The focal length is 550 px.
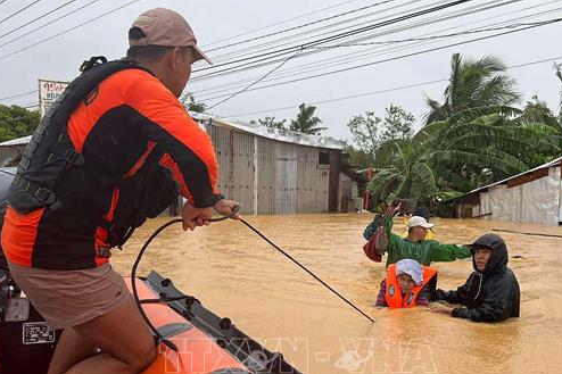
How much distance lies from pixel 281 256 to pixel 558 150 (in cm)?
1233

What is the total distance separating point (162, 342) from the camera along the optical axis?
2103mm

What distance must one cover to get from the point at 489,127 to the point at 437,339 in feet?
45.0

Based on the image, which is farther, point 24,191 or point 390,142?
point 390,142

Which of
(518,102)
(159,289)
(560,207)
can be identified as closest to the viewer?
(159,289)

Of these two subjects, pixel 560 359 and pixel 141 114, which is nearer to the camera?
pixel 141 114

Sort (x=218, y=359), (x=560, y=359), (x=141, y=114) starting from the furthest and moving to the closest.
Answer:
(x=560, y=359) → (x=218, y=359) → (x=141, y=114)

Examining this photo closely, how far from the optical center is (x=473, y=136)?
1678 cm

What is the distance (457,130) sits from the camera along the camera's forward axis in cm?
1701

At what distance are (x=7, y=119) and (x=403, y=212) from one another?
34.3 m

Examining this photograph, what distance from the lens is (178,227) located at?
12927 millimetres

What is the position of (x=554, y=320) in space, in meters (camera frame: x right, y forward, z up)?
(2.53, 4.95, -1.23)

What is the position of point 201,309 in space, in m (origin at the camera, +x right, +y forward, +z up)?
(-0.40, 2.75, -0.62)

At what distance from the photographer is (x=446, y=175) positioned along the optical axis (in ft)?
60.0

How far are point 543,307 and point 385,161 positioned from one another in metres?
16.0

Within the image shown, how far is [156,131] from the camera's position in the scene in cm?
161

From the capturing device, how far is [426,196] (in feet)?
55.2

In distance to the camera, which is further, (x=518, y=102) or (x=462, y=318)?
(x=518, y=102)

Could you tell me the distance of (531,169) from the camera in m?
16.1

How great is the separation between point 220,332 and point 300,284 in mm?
4296

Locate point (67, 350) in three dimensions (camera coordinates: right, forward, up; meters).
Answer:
(-0.77, 2.00, -0.60)

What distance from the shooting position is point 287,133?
19.3m

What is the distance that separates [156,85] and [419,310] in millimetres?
3940
